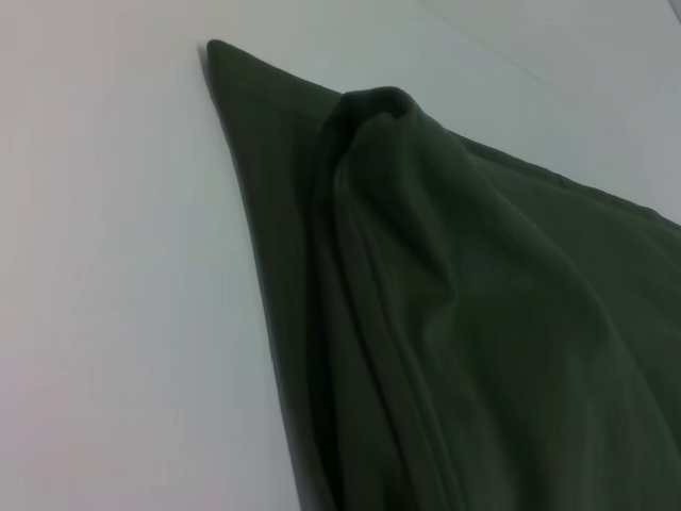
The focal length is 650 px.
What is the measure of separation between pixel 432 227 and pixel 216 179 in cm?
10.5

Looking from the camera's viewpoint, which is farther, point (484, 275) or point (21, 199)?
point (484, 275)

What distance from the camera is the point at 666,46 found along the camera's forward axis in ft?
2.911

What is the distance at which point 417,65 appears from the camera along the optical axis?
366mm

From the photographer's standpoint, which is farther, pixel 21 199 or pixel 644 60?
pixel 644 60

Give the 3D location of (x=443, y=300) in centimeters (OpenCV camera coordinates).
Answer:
(4.6, 1.7, 27.4)

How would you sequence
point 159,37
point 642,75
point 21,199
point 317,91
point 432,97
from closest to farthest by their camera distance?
point 21,199 → point 159,37 → point 317,91 → point 432,97 → point 642,75

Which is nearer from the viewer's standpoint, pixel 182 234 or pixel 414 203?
pixel 182 234

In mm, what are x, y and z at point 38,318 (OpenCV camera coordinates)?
(-74, 15, 164)

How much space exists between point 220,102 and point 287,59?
0.179 ft

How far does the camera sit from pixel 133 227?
193mm

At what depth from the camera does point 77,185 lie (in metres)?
0.187

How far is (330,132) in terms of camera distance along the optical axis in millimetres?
279

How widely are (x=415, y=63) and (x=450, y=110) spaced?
0.033 meters

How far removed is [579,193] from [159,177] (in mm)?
314

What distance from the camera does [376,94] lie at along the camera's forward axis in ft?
0.992

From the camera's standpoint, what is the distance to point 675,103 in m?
0.752

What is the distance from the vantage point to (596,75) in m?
0.592

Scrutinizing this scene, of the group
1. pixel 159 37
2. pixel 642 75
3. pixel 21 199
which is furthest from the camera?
pixel 642 75

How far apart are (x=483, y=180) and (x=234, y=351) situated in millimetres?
189

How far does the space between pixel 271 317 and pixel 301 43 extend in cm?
14.7

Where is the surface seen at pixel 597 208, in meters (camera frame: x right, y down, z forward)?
(0.176, -0.035, 0.437)

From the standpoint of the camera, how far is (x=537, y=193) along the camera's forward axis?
393 millimetres
